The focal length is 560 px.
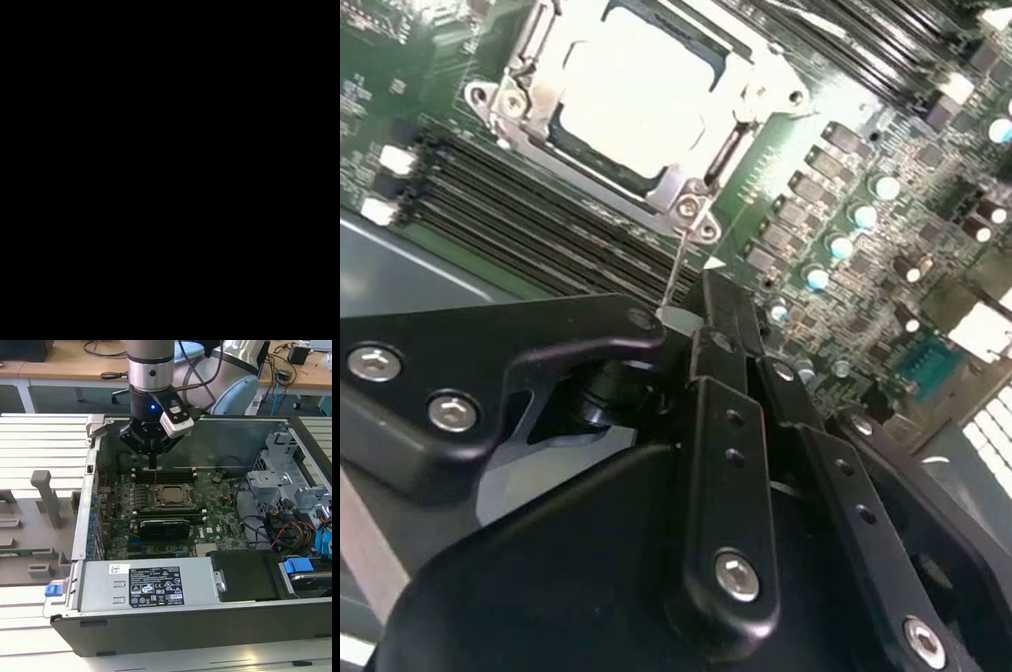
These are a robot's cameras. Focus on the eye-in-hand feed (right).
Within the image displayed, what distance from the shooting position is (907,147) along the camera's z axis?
20.0cm

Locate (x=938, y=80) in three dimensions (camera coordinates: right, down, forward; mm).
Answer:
(85, -83, 177)

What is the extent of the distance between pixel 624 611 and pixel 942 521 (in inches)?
2.50

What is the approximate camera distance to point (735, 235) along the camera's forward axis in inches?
8.52

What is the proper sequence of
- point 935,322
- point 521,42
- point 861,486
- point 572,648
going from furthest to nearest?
1. point 935,322
2. point 521,42
3. point 861,486
4. point 572,648

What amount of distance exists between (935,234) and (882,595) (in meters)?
0.18

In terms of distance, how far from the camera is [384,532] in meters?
0.06

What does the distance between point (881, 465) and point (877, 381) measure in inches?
5.84

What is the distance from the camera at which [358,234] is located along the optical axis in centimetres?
20.9

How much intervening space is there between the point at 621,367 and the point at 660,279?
121 millimetres

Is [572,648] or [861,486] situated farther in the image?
[861,486]

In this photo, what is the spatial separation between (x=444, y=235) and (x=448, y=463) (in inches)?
6.67

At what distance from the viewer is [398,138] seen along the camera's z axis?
18.4cm

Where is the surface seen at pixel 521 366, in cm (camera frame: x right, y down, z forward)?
(-2.4, 0.5, 8.6)

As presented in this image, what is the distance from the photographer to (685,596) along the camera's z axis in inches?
2.35

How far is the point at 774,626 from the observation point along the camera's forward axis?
2.39 inches

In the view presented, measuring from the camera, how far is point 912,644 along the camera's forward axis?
6.3cm

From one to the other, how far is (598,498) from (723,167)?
0.502ft

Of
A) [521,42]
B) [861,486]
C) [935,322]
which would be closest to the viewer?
[861,486]

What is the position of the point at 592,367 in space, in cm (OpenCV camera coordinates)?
(-1.6, 0.6, 10.5)

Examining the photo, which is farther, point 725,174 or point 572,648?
point 725,174

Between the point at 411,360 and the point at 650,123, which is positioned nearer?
the point at 411,360

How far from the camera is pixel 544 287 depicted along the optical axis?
225 millimetres
